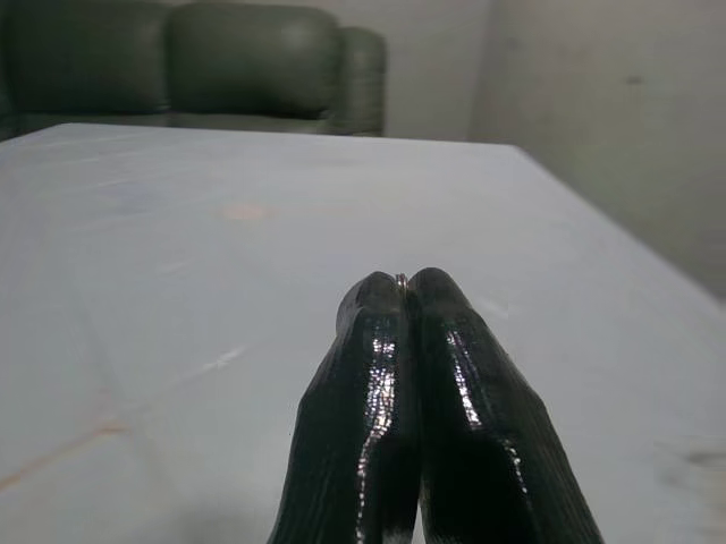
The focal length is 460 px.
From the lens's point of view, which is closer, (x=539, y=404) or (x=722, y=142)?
(x=539, y=404)

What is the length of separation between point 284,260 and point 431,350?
29.8cm

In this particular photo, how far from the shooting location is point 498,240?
426 mm

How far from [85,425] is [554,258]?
0.354 metres

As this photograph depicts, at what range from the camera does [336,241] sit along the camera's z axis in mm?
398

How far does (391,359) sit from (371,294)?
0.068ft

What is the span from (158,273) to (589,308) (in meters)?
0.303

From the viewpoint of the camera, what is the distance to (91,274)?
12.59 inches

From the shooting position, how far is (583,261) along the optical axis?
396 mm

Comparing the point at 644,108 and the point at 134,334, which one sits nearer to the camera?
the point at 134,334

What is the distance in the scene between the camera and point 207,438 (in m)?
0.199

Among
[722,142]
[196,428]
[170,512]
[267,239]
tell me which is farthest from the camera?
[722,142]

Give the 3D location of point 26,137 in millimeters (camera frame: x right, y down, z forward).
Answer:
(-596, -227, 846)

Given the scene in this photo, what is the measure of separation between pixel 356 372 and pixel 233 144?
877mm

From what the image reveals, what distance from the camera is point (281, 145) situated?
87.2 centimetres

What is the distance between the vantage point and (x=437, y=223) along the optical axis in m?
0.454

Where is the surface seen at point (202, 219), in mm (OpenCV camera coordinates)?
(-141, -40, 424)

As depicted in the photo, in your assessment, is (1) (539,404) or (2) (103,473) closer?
(1) (539,404)

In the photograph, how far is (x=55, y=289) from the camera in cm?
29.9

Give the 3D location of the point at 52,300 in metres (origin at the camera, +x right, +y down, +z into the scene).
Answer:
(-0.187, 0.023, 0.287)

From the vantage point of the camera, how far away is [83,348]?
24.7 cm

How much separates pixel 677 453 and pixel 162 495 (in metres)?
0.219

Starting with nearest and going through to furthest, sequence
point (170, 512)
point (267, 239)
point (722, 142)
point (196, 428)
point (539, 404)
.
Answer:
point (539, 404), point (170, 512), point (196, 428), point (267, 239), point (722, 142)
